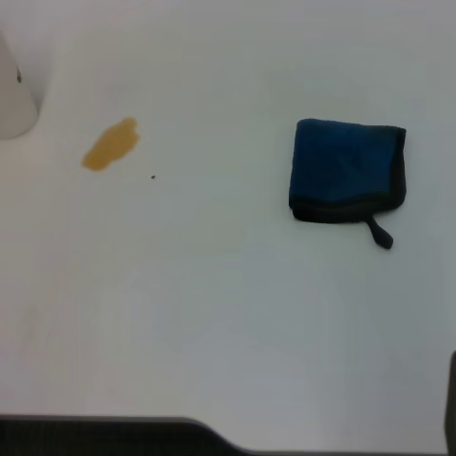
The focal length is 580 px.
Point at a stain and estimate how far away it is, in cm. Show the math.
Pixel: (110, 143)
Opposite edges: (83, 166), (137, 126)
Apparent size = √((137 - 83)² + (166 - 126)²) = 67 px
Actual size ≈ 7.3 cm
Distance = focal length × actual size / apparent size = 580 × 7.3 / 67 = 63.2 cm
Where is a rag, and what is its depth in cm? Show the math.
Pixel: (344, 166)
Opposite edges: (291, 177), (406, 189)
Apparent size = √((406 - 291)² + (189 - 177)²) = 116 px
Actual size ≈ 11.6 cm
Distance = focal length × actual size / apparent size = 580 × 11.6 / 116 = 58.0 cm
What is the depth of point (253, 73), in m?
0.680
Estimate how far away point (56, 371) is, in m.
0.497
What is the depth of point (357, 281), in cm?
53.3
